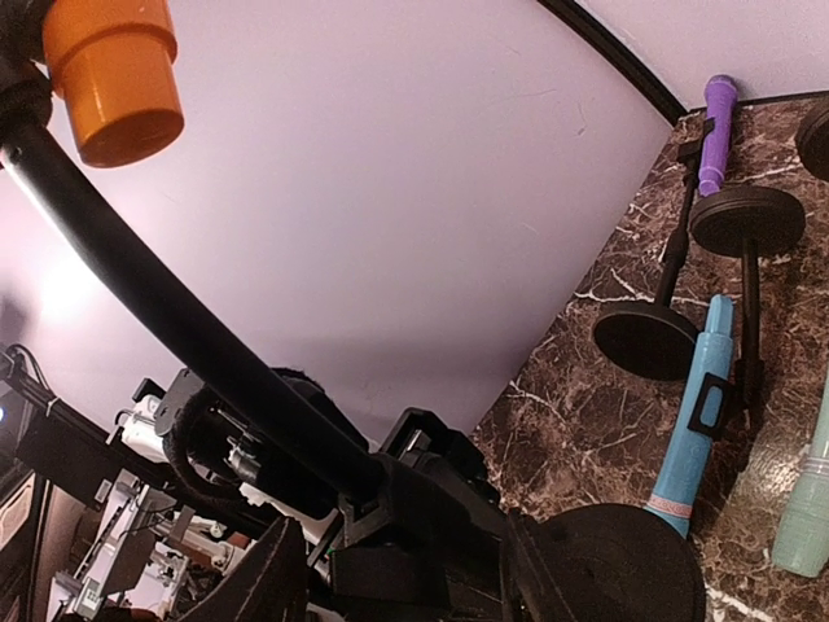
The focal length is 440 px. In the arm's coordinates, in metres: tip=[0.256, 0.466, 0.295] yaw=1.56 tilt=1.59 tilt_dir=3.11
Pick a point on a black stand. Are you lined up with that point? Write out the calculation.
Black stand: at (749, 223)
Going straight down, the gripper lands at: (404, 537)
Offset right in the picture ≈ 0.197 m
Offset up in the picture ≈ 0.225 m
Picture right, in the arm's axes = (cos(yaw), sin(yaw)) = (cos(1.56), sin(1.56)) = (0.011, 1.000)
Picture up, in the arm's axes = (-sin(yaw), cos(yaw)) = (-1.000, 0.011)
Move = offset right · picture right + offset up · picture up = 0.197 · (0.011, 1.000) + 0.225 · (-1.000, 0.011) = (-0.223, 0.199) m
New position = tip + move = (0.256, 0.466) + (-0.223, 0.199) = (0.033, 0.665) m
Distance to move = √((-0.223)² + 0.199²) = 0.299 m
Lined up (within 0.02 m)? 0.299 ≥ 0.02, so no
